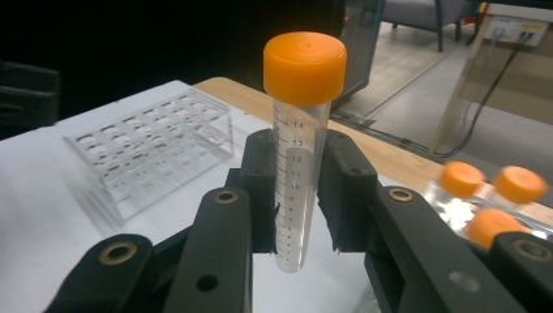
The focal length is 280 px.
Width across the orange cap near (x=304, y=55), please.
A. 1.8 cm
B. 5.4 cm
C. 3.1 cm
A

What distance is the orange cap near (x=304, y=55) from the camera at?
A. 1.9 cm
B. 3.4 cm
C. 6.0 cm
C

